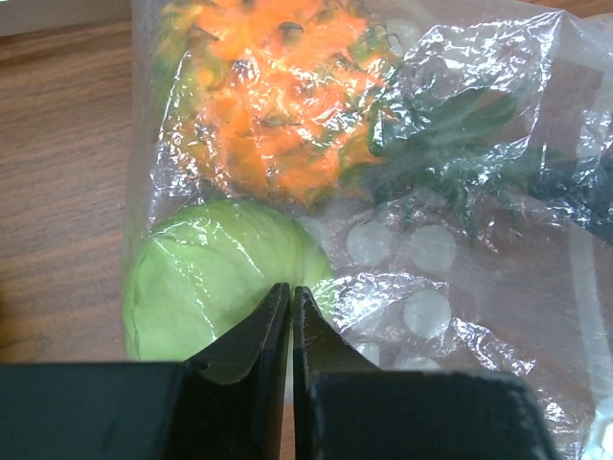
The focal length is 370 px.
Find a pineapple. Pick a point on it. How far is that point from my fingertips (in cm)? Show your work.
Where the fingertips would meet: at (292, 294), depth ≈ 14.8 cm
Pineapple: at (273, 81), depth ≈ 18.4 cm
Forward = object depth - fingertip depth = 18.4 - 14.8 = 3.6 cm
Right of the fingertips ≈ -1.1 cm
Down from the fingertips ≈ -9.9 cm
Distance = √(forward² + right² + down²) = √(3.6² + (-1.1)² + (-9.9)²) = 10.6 cm
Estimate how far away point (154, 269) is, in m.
0.14
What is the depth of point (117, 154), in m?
0.21
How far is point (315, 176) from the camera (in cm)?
19.0
